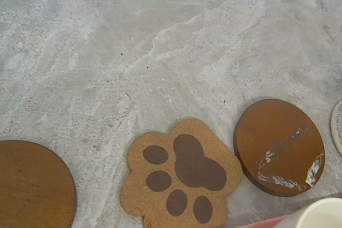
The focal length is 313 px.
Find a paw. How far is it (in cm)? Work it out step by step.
Position in the image: (181, 180)
Opposite edges: (121, 203), (238, 161)
Size in pixels = √((238 − 121)² + (203 − 161)²) = 124 px
Actual size ≈ 12.2 cm
Distance from the camera = focal length × actual size ÷ size in pixels = 313 × 12.2 ÷ 124 = 30.8 cm
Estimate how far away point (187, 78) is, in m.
0.359
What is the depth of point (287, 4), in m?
0.453
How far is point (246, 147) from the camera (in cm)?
33.1
